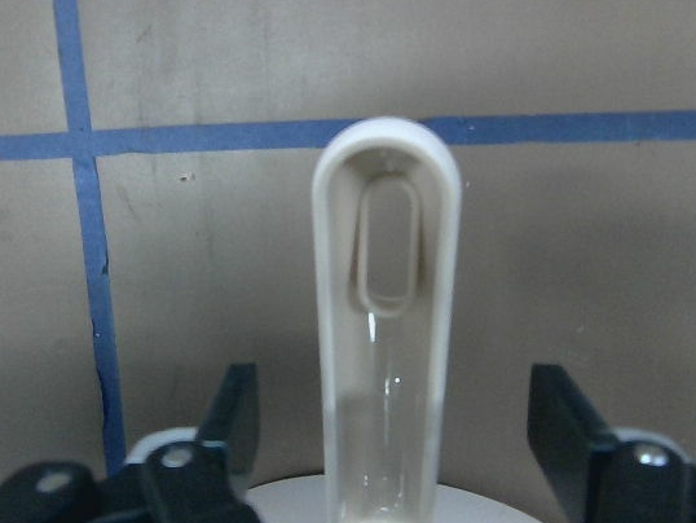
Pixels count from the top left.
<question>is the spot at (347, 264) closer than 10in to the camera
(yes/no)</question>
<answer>Yes</answer>
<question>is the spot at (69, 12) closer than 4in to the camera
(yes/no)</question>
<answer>No</answer>
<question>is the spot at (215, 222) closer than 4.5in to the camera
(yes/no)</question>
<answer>No</answer>
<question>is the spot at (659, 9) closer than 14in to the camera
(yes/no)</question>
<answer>Yes</answer>
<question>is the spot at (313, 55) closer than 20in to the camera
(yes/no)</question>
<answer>Yes</answer>
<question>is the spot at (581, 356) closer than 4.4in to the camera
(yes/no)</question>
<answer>No</answer>
